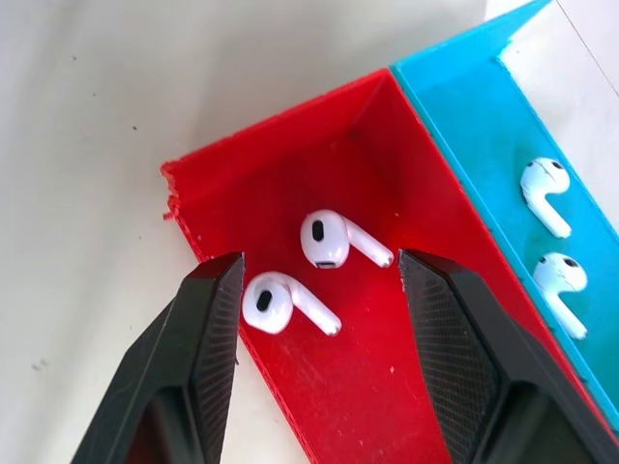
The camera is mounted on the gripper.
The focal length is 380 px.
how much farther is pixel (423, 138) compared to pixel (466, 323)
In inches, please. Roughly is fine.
2 inches
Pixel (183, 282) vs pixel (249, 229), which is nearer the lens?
pixel (183, 282)
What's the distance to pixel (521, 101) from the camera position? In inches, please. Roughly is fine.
7 inches
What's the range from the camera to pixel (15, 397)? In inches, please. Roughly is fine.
4 inches
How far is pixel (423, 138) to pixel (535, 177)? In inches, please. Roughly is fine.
3 inches
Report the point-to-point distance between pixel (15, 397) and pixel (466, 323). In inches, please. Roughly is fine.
5 inches
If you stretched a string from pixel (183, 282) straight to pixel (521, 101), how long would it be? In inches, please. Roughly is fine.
7 inches
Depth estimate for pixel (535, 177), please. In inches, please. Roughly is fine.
6 inches
